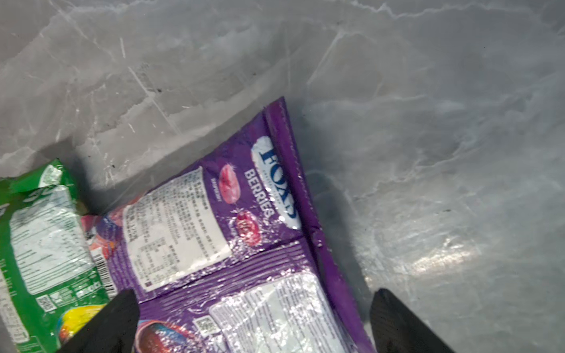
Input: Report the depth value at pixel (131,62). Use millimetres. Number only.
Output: 156
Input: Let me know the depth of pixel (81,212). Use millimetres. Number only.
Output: 173
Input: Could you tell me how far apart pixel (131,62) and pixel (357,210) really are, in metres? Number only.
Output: 0.160
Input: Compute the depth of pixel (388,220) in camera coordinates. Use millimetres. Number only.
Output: 150
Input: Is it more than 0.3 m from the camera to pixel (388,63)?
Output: nope
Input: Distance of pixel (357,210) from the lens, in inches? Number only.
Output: 6.0
